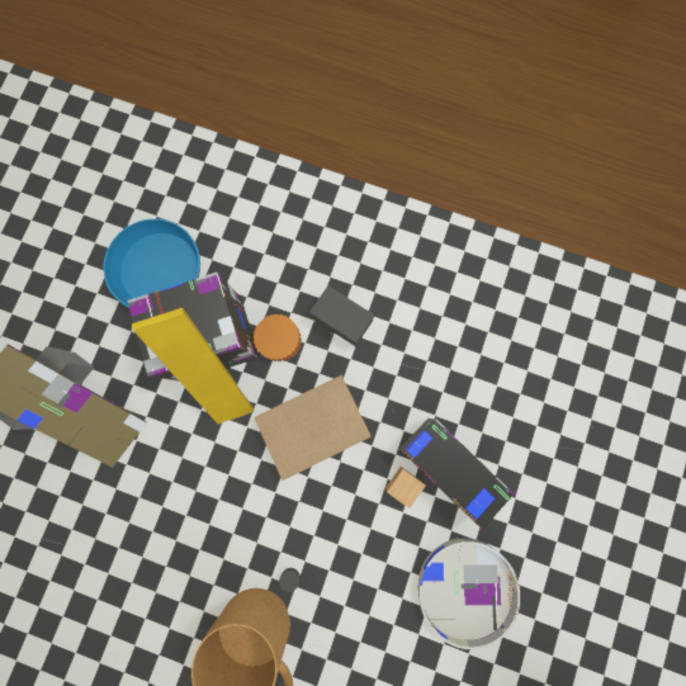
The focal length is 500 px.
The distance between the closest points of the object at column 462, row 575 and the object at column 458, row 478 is 23 millimeters.
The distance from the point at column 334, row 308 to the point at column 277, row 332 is 78 millimeters.
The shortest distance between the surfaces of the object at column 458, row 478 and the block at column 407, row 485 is 9 millimeters.
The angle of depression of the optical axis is 82 degrees.
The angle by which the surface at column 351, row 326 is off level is 0 degrees.
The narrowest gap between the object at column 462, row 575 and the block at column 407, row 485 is 61 millimeters.
